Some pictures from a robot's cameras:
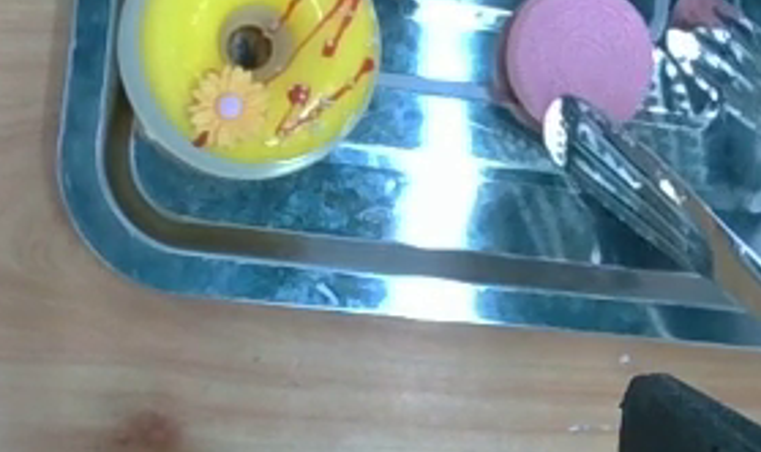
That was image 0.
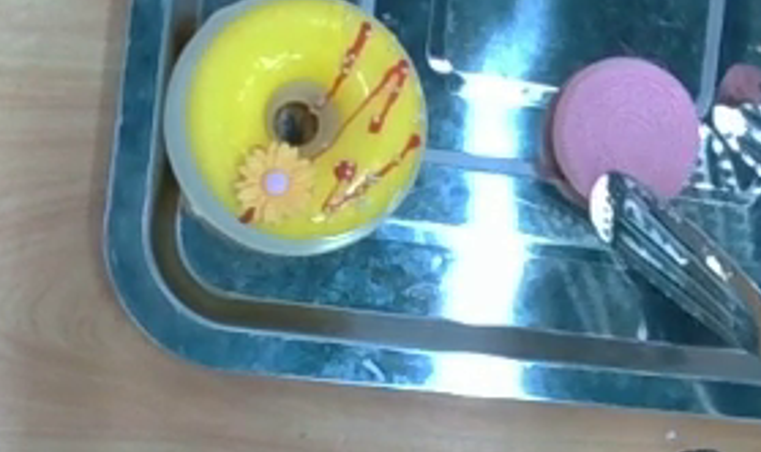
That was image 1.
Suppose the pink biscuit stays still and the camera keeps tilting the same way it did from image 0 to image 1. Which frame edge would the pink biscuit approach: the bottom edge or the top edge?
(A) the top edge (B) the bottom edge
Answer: B
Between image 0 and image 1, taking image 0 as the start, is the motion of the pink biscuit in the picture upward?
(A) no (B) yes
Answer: A
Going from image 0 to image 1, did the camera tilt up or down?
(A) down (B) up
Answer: B
